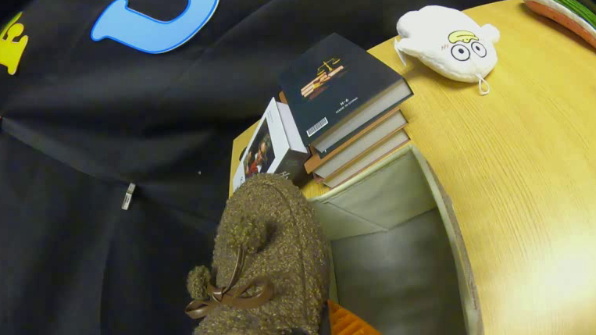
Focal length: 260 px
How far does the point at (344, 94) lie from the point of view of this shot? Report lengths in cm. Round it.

Approx. 34 centimetres.

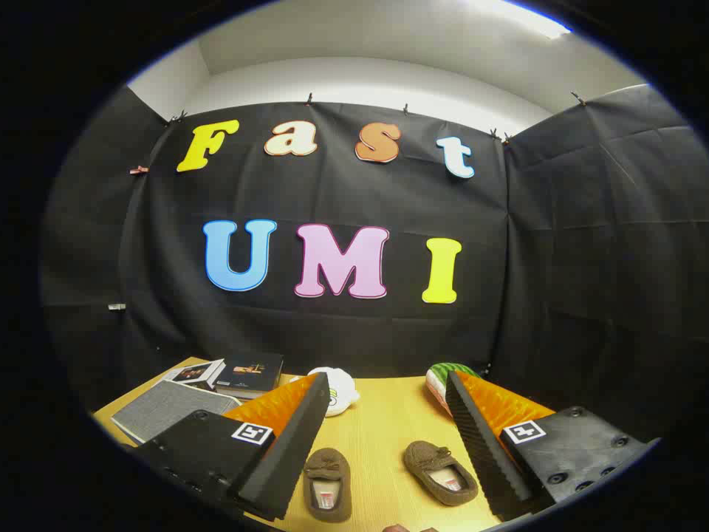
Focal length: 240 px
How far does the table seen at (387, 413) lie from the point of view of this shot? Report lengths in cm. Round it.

Approx. 54 centimetres.

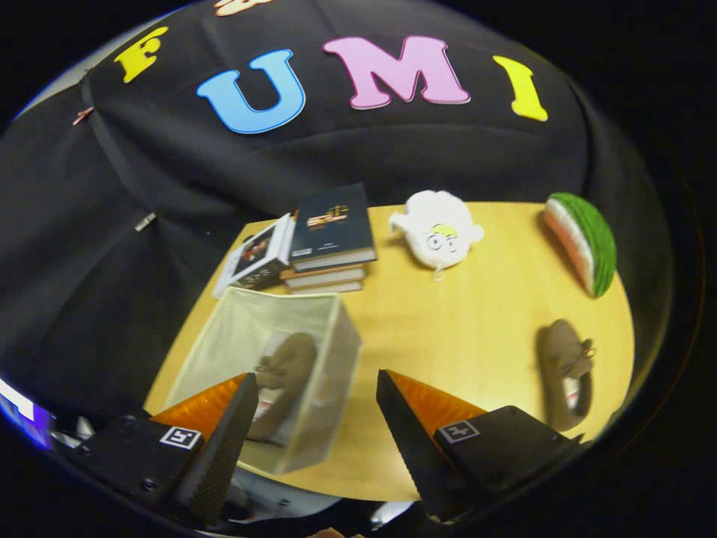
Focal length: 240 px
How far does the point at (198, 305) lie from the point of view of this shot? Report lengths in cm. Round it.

Approx. 63 centimetres.

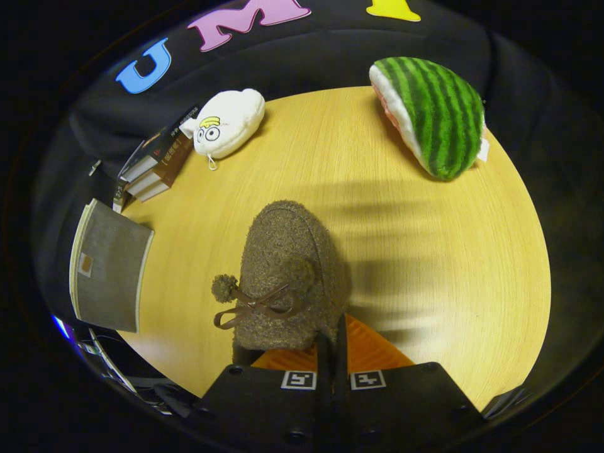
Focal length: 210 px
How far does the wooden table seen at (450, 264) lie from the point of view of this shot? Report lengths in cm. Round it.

Approx. 16 centimetres.

